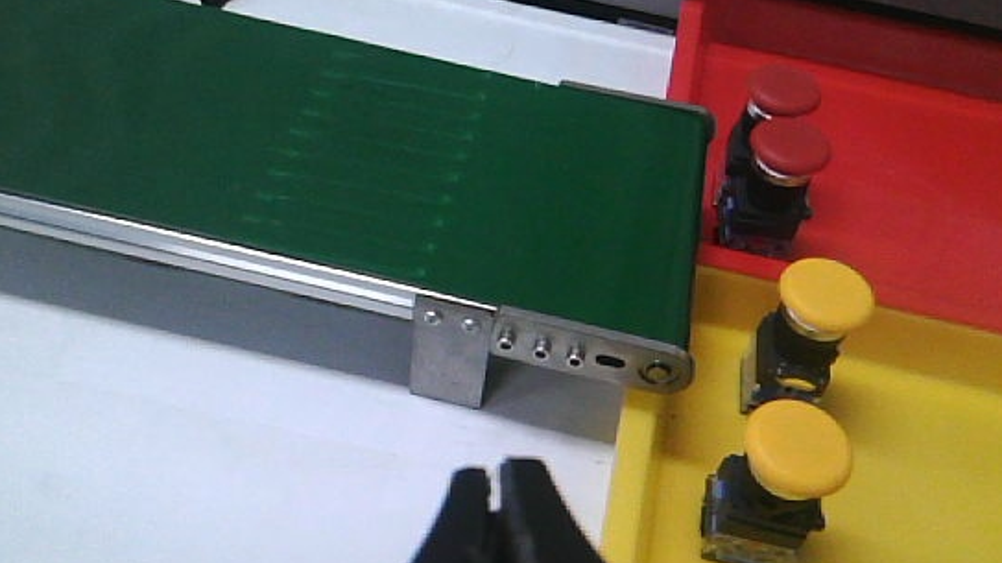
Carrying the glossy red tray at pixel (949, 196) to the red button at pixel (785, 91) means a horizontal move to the left in the frame.
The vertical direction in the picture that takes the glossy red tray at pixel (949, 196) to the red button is up.
